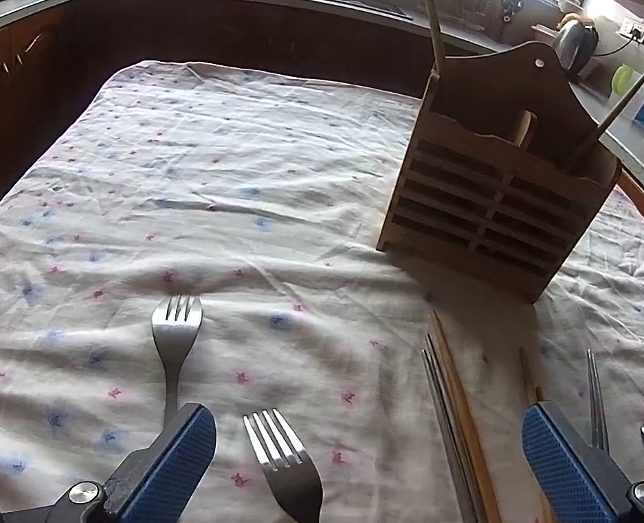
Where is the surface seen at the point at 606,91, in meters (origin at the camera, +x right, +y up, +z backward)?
(1.103, 0.704, -1.311)

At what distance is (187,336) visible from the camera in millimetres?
221

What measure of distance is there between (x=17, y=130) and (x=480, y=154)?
1239 mm

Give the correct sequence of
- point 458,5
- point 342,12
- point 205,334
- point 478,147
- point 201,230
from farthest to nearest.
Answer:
point 458,5, point 342,12, point 201,230, point 478,147, point 205,334

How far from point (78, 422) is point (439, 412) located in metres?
0.197

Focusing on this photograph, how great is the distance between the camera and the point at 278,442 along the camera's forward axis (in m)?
0.192

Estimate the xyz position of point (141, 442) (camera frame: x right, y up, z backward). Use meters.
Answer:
(-0.090, -0.086, -0.180)

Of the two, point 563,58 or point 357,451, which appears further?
point 563,58

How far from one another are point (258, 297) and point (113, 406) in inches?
4.45

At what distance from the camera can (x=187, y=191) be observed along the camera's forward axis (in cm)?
33.5

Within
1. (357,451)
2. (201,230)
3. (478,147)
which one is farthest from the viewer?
(201,230)

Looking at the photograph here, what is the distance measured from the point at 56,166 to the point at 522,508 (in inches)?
17.48

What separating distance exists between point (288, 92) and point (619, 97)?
1130 mm

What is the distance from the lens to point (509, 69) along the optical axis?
10.77 inches

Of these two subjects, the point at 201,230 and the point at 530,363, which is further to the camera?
the point at 201,230

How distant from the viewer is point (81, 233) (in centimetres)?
27.6

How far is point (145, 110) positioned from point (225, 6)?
867 mm

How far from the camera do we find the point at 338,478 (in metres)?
0.187

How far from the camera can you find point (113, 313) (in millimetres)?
232

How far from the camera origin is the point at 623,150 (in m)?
0.663

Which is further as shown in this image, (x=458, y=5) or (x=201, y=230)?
(x=458, y=5)

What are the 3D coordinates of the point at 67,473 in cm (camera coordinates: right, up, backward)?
(-12.5, -9.7, -15.7)

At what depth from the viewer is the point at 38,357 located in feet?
0.646
